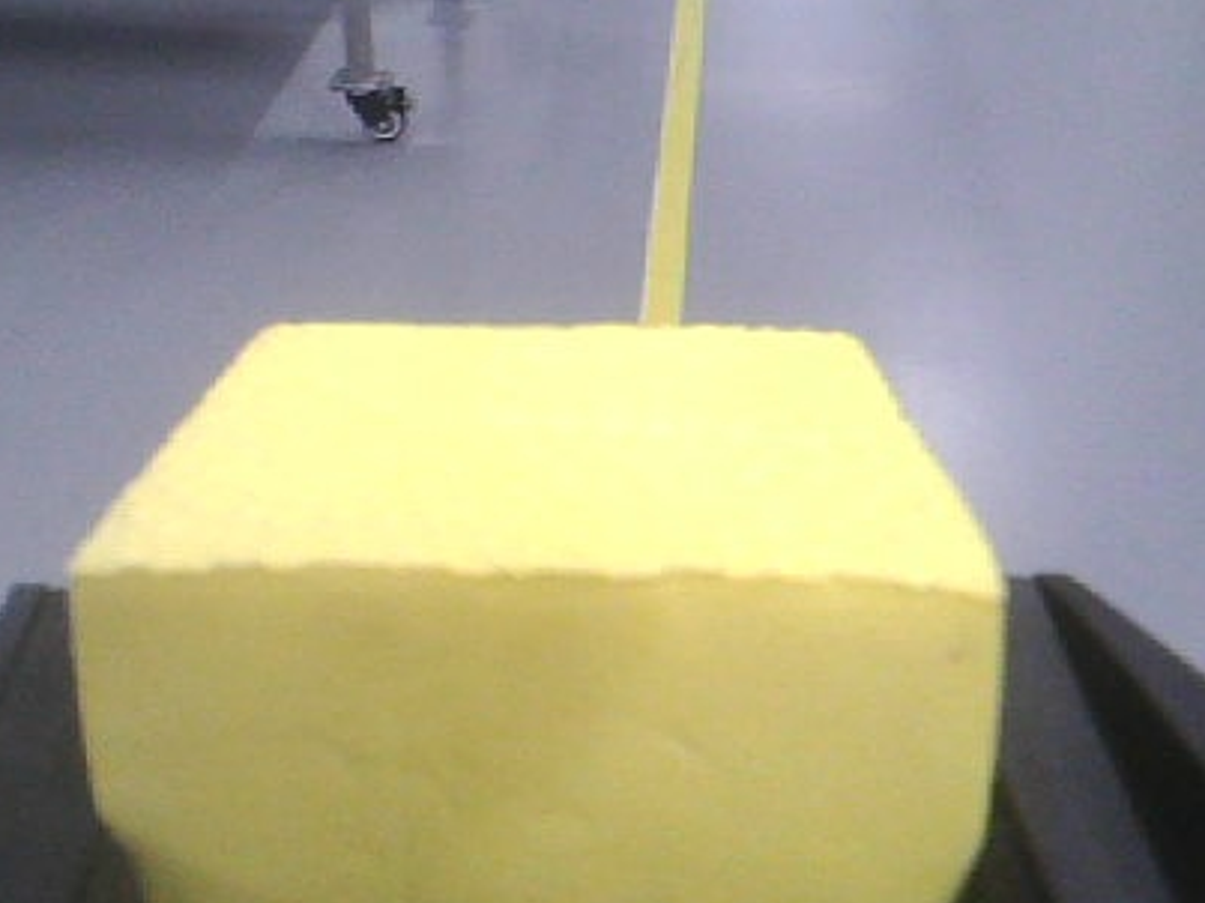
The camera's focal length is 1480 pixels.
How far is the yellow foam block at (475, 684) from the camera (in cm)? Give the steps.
Physical size: about 5.0 cm
Edge pixels: (79, 684), (1000, 684)
Apparent size = 1000 - 79 = 921 px
Distance = focal length * physical size / apparent size = 1480 * 5.0 / 921 = 8.0 cm
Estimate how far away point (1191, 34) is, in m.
2.608
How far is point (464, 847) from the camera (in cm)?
8.2
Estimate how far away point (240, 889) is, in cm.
8.4
